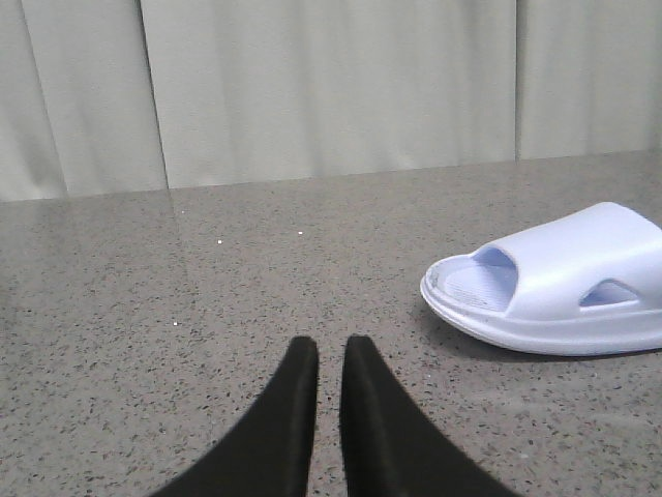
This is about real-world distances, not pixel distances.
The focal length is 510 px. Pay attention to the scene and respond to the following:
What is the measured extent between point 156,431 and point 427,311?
16.8 cm

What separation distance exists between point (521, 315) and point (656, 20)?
554 mm

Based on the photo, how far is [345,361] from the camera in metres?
0.10

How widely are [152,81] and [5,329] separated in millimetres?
336

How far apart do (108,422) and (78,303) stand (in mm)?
140

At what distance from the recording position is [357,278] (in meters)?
0.37

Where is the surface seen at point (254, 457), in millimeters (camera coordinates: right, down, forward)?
(-10, 31, 68)

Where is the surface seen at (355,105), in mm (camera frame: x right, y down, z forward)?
(29, -150, 625)

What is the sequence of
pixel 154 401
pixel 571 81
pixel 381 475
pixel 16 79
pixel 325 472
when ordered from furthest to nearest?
1. pixel 571 81
2. pixel 16 79
3. pixel 154 401
4. pixel 325 472
5. pixel 381 475

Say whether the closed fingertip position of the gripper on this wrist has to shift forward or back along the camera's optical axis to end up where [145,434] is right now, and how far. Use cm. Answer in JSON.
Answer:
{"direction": "forward", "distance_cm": 12.0}

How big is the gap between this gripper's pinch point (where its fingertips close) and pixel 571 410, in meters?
0.17

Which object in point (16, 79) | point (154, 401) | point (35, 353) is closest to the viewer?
point (154, 401)

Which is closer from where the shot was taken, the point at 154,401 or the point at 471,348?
the point at 154,401

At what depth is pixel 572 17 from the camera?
59.6cm

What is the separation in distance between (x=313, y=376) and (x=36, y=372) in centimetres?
25.7

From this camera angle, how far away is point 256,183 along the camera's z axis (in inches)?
24.42

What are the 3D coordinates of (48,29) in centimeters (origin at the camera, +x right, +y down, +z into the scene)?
(-29.6, -20.7, 53.7)

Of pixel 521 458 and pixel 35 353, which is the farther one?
pixel 35 353

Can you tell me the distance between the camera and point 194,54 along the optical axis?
1.853ft

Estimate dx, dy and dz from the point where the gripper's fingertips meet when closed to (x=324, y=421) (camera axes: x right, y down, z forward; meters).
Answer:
(-0.003, 0.056, 0.120)

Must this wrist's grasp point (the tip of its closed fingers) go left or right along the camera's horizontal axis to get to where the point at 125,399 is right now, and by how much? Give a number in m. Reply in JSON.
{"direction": "left", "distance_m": 0.104}

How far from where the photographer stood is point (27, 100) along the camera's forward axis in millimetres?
571

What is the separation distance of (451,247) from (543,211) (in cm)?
12.1

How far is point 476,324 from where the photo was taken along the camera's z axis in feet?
0.86

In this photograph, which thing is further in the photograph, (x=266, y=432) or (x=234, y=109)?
(x=234, y=109)

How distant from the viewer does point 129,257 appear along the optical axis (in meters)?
0.43

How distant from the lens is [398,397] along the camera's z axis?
8.7 centimetres
